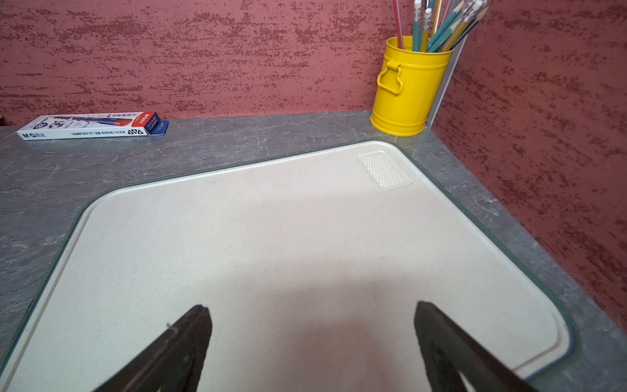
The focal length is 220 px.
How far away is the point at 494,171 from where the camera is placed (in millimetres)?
336

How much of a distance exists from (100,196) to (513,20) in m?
0.570

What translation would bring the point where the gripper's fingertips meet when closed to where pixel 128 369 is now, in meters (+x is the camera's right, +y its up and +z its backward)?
(-0.052, 0.004, 0.033)

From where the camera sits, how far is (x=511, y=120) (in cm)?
30.7

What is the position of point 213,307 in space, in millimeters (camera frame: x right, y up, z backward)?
(-79, -87, -179)

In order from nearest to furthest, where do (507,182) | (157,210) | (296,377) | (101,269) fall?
(296,377)
(101,269)
(157,210)
(507,182)

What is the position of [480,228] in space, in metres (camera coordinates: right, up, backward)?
(0.185, -0.036, -0.239)

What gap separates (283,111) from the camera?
0.437 meters

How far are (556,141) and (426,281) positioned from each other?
0.233m

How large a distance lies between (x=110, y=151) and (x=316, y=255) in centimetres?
34.5

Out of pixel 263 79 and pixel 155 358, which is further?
pixel 263 79

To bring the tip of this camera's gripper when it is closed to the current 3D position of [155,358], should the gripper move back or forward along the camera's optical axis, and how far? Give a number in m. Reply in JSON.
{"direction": "back", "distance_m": 0.029}

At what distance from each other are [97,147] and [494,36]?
24.26 inches

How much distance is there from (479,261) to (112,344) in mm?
313

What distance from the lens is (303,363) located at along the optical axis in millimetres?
156

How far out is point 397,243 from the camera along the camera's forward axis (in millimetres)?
225

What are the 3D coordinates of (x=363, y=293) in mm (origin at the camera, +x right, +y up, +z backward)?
(46, -81, -190)

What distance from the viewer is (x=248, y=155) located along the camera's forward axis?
0.325 metres

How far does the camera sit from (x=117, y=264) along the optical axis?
0.647ft

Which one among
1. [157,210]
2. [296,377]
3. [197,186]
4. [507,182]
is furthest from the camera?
[507,182]

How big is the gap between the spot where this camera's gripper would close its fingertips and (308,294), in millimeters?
99

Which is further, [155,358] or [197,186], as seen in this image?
[197,186]

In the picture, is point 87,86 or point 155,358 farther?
point 87,86

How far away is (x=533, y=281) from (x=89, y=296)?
15.01 inches

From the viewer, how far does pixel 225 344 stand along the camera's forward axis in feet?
0.534

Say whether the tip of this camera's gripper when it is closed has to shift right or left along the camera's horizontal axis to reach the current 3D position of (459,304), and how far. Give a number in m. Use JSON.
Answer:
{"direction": "right", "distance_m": 0.125}

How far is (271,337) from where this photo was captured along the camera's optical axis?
167 mm
